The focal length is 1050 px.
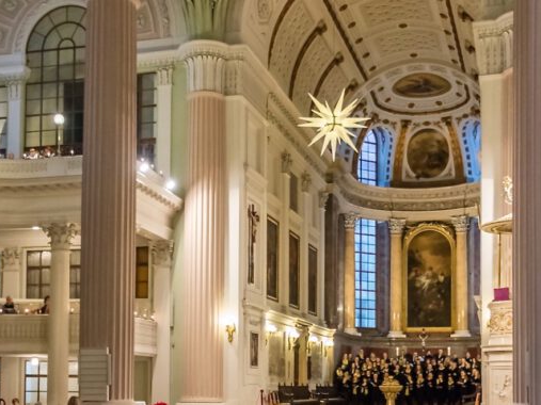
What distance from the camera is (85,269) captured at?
16.1 metres

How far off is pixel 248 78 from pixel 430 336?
786 inches

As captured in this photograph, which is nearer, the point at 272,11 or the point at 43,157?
the point at 43,157

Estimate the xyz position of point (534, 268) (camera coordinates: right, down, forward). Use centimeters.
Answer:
(239, 59, 954)

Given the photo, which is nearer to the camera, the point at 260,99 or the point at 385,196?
the point at 260,99

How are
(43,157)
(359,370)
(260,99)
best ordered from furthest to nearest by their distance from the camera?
1. (359,370)
2. (260,99)
3. (43,157)

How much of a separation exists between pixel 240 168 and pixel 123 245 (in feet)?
37.1

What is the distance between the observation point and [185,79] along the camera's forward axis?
27.4 meters

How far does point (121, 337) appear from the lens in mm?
15967

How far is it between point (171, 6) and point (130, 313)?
13.2 metres

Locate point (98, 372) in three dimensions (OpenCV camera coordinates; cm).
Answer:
(-253, 250, 1551)

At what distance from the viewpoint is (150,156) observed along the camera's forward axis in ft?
91.3

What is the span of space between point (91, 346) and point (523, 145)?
25.3ft

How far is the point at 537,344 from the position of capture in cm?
940

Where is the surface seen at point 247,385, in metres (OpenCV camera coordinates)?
(-0.61, 4.75, 27.35)

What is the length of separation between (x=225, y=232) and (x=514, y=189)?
47.5 feet

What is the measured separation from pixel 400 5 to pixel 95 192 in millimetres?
20719

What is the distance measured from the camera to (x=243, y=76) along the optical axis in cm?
2766

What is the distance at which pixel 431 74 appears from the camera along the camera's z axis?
135 feet

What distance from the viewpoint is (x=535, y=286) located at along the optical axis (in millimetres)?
9580

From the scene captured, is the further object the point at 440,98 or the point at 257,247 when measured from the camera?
the point at 440,98

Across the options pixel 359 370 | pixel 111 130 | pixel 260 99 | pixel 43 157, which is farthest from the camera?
pixel 359 370

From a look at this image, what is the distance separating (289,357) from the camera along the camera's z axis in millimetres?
32905
